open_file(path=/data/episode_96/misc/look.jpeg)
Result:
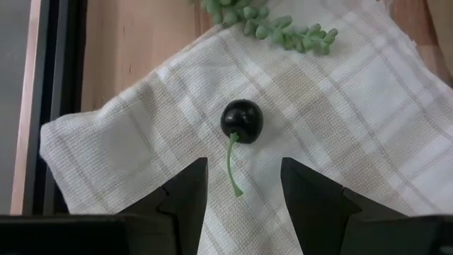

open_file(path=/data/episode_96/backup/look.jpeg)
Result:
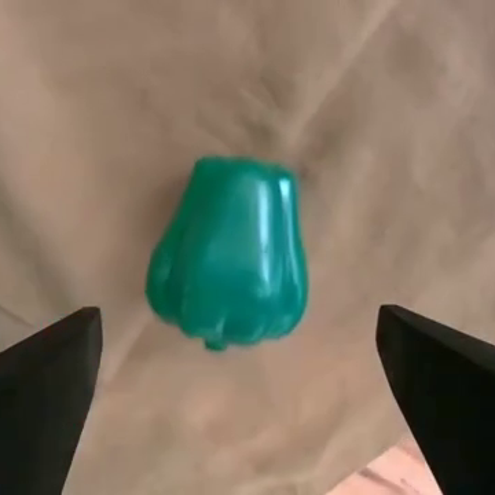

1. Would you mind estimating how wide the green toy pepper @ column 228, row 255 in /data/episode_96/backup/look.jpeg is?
4.2 cm.
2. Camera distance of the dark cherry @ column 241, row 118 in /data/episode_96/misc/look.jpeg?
12.5 cm.
